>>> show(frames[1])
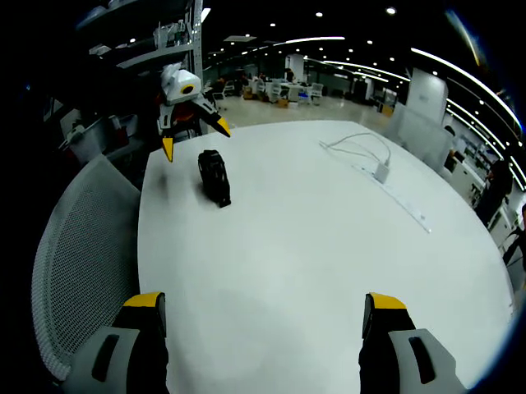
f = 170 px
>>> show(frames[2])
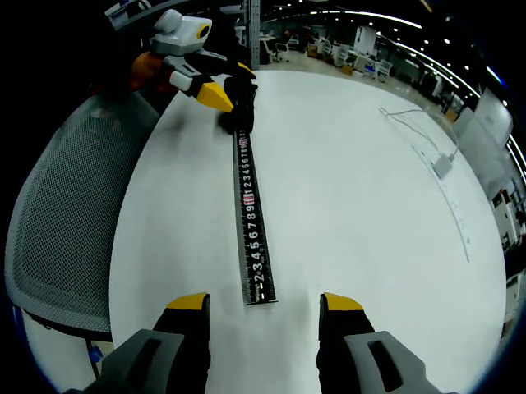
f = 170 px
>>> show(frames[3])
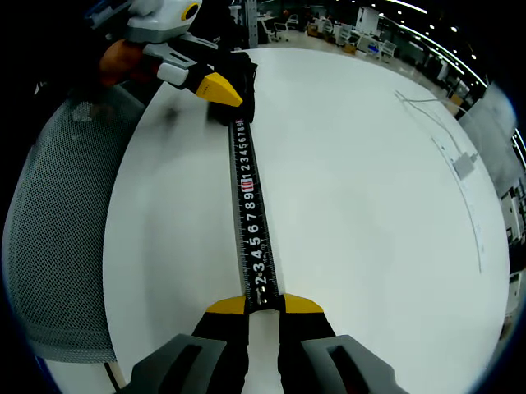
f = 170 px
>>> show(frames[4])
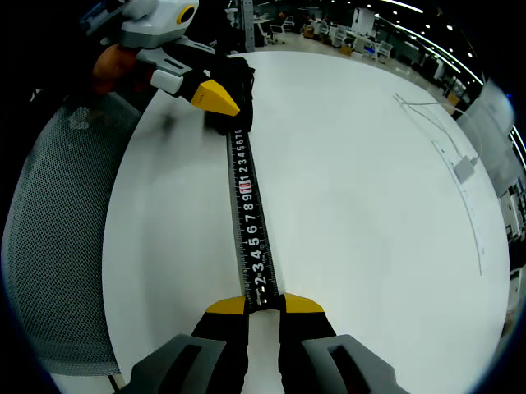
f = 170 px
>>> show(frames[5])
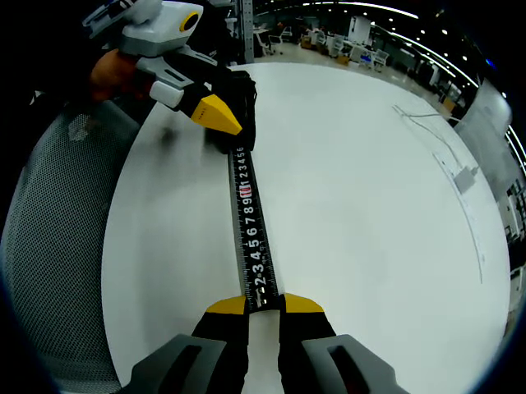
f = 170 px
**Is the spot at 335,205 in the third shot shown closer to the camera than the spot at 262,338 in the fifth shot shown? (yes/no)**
no

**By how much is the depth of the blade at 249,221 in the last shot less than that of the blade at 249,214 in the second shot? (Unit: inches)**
1in

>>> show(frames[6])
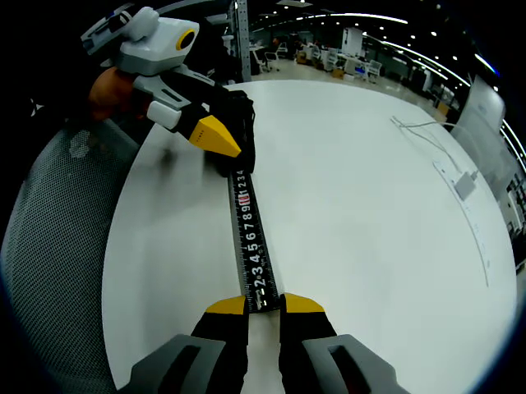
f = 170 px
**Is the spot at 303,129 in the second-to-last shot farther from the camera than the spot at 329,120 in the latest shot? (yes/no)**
no

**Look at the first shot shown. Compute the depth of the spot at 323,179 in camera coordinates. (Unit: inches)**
about 15in

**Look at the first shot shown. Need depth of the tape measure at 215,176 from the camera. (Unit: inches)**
about 12in

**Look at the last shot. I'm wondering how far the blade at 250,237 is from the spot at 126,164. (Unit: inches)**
about 12in

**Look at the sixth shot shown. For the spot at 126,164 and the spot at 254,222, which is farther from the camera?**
the spot at 126,164

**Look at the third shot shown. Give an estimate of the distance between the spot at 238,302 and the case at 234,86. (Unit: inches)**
about 9in

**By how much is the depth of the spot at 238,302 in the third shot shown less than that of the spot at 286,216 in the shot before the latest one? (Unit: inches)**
2in

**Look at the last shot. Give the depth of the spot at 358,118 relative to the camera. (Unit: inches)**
about 10in

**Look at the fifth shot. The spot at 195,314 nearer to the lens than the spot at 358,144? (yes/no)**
yes

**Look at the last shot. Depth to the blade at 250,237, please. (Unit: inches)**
about 5in

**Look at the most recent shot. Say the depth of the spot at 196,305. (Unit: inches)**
about 5in

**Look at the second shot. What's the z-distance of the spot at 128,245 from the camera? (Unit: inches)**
about 6in

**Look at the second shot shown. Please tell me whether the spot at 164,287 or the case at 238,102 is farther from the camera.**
the case at 238,102

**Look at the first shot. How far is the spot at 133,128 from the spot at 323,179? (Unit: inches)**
about 54in

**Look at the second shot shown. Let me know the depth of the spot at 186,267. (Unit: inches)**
about 6in

